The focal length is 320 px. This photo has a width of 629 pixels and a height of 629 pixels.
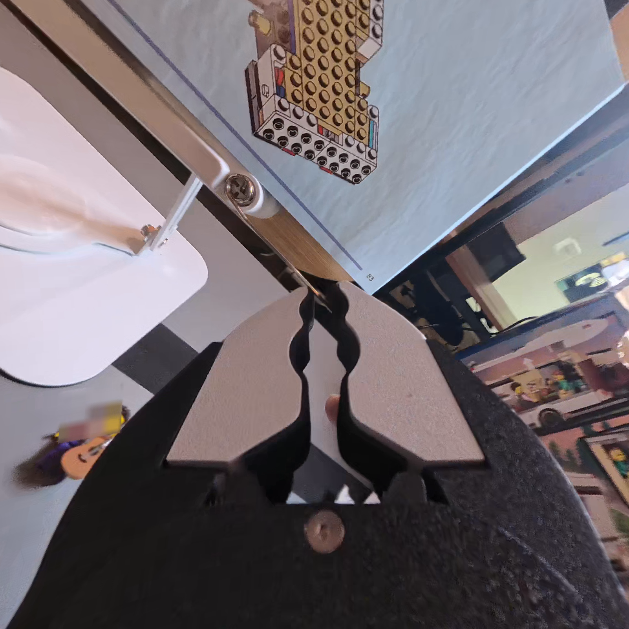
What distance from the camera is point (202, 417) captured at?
0.241 feet

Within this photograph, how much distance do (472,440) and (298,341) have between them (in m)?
0.053

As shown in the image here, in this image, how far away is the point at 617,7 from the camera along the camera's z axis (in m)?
0.113

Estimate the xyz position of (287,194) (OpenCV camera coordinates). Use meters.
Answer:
(-0.010, -0.045, 0.117)

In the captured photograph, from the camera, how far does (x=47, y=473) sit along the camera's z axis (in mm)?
165

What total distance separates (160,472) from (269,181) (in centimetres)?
9.5

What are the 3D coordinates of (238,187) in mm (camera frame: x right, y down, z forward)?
(-28, -47, 116)

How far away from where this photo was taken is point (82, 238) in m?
0.225

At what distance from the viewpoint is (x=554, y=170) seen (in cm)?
193.0

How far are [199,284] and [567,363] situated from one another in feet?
1.027

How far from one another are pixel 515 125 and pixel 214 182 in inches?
4.79

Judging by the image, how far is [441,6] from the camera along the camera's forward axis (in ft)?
0.327

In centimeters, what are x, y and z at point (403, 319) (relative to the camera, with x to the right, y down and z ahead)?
(3.0, 0.1, 10.4)

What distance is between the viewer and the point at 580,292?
13.404 ft

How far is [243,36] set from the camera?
0.094 metres

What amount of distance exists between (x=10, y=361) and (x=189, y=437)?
0.167 metres

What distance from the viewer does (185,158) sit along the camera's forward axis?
113mm

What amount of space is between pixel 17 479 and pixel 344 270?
0.600 ft

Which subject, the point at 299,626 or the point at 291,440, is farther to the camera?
the point at 291,440
